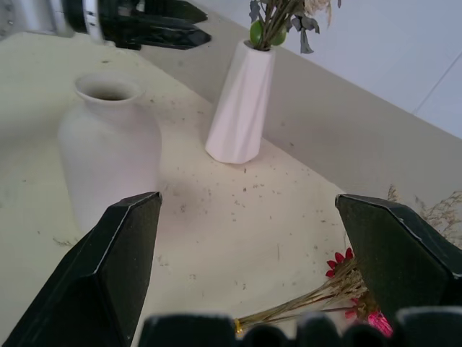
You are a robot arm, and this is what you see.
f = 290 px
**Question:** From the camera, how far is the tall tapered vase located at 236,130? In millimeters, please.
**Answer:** about 343 millimeters

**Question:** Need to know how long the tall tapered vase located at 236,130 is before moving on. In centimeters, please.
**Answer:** about 14.0 centimeters

